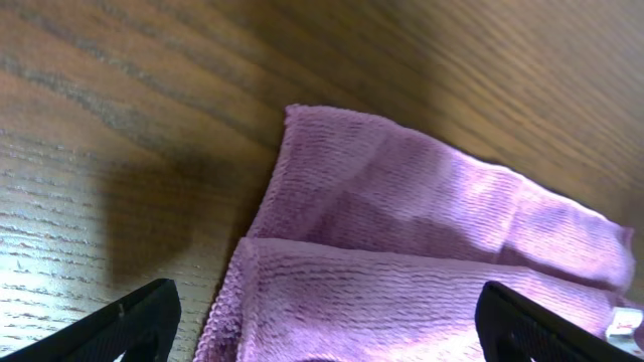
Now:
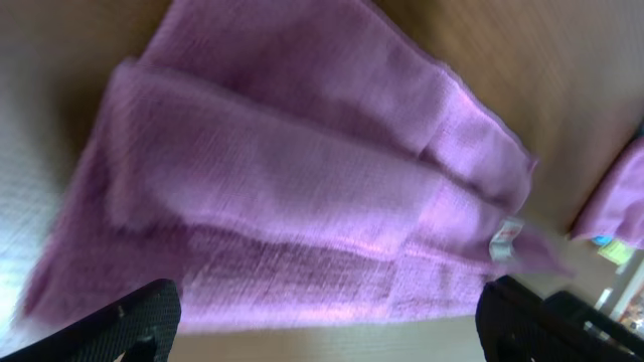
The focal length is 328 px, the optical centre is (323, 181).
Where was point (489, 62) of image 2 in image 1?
[548, 146]
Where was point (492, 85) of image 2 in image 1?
[557, 166]
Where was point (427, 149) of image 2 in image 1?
[506, 244]
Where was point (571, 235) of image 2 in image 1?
out of view
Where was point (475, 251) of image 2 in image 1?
hidden
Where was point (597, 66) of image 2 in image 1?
out of view
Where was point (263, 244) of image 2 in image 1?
out of view
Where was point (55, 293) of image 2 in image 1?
out of view
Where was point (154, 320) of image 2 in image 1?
on the gripper
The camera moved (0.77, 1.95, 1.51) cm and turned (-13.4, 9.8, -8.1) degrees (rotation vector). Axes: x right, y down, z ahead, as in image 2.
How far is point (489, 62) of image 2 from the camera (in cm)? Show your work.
Match in image 1: (548, 146)
Lens distortion: small
With the camera's turn undone = (548, 146) rotated by (13.4, -9.8, 8.1) degrees = (488, 100)
Disparity in y = 100 − 62 = 38 px
Pixels from centre = 100 − 181 = -81 px
Depth = (focal length × move down − pixels from centre × move ahead) / disparity = (328 × 1.95 − (-81) × 1.51) / 38 = (639.6 − (-122.31)) / 38 = 761.91 / 38 = 20.1 cm
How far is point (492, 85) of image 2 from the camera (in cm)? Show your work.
Match in image 1: (557, 166)
Lens distortion: small
With the camera's turn undone = (557, 166) rotated by (13.4, -9.8, 8.1) degrees = (491, 120)
Disparity in y = 120 − 85 = 35 px
Pixels from centre = 120 − 181 = -61 px
Depth = (focal length × move down − pixels from centre × move ahead) / disparity = (328 × 1.95 − (-61) × 1.51) / 35 = (639.6 − (-92.11)) / 35 = 731.71 / 35 = 20.9 cm
